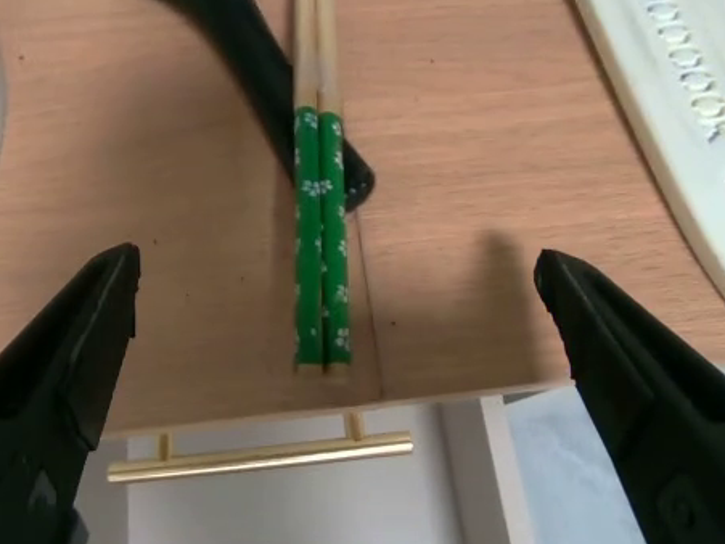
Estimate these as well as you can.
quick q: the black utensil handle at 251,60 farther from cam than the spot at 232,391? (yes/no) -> yes
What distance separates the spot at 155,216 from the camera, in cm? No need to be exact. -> 16 centimeters
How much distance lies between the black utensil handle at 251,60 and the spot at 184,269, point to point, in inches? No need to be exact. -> 3 inches
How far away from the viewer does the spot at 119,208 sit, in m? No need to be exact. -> 0.16 meters
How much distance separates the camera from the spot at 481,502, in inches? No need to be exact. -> 18 inches
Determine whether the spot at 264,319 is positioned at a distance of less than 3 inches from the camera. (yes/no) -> no
